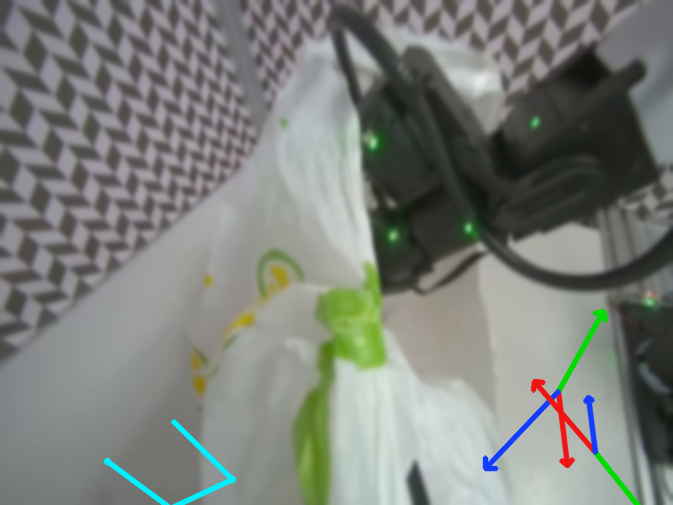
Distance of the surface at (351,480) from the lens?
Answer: Approx. 6.0 centimetres
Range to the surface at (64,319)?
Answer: Approx. 43.0 centimetres
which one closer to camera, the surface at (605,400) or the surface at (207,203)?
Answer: The surface at (605,400)
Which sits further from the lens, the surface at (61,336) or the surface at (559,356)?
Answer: The surface at (61,336)
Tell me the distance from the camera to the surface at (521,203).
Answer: Approx. 15.0 centimetres
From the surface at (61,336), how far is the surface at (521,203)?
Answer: Approx. 53.9 centimetres
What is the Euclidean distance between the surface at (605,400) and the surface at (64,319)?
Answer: Approx. 68.1 centimetres
